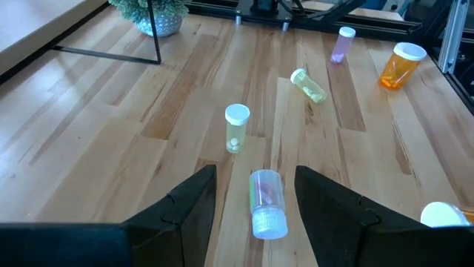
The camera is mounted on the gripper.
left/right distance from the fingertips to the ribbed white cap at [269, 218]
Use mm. The lateral offset of the ribbed white cap at [269, 218] from the gripper fingertips is 18 mm to the right.
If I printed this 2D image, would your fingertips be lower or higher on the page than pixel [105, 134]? The fingertips are lower in the 2D image.
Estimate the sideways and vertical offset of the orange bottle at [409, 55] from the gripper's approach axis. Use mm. The sideways and vertical offset from the gripper's axis to the orange bottle at [409, 55] is 254 mm to the right and 47 mm up.
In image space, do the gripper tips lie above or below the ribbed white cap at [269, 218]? In the picture, the gripper tips are above the ribbed white cap at [269, 218].
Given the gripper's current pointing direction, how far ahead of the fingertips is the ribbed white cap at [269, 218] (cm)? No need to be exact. The forward distance from the fingertips along the approach axis to the ribbed white cap at [269, 218] is 8 cm.
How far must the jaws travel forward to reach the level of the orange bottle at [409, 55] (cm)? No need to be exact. Only counting the approach direction, the orange bottle at [409, 55] is forward of the fingertip plane by 29 cm.
